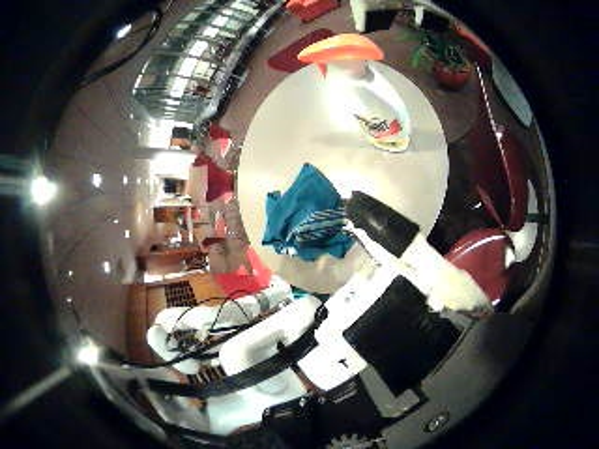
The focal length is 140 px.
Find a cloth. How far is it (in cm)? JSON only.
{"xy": [306, 216], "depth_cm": 35.7}
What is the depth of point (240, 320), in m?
0.41
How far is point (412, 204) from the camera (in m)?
0.26
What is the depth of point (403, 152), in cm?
26.0
